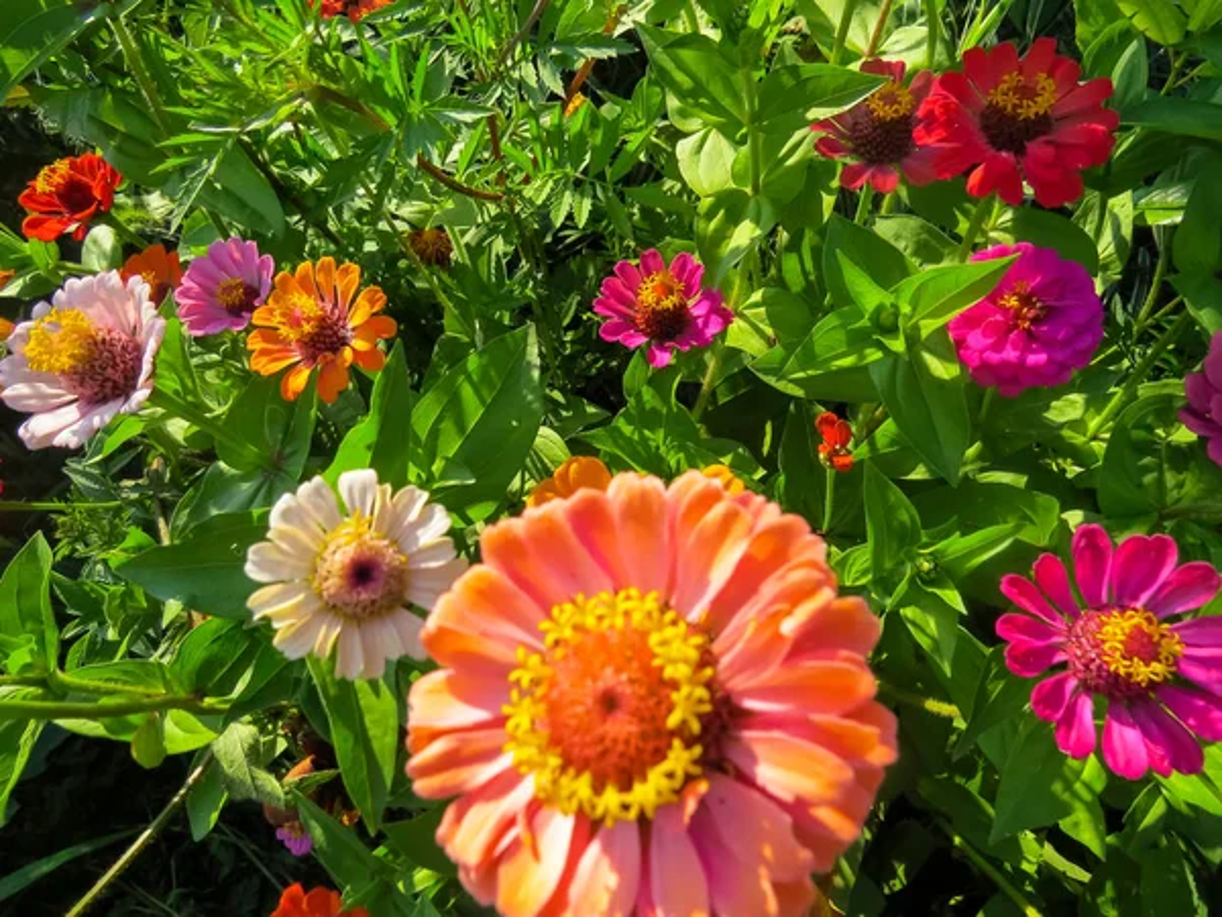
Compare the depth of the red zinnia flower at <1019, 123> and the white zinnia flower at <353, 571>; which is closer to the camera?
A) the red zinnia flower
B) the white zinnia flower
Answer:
B) the white zinnia flower
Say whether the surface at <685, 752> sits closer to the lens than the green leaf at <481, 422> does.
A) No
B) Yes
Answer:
B) Yes
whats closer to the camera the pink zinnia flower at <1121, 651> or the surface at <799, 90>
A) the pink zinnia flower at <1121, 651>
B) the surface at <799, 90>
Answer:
A) the pink zinnia flower at <1121, 651>
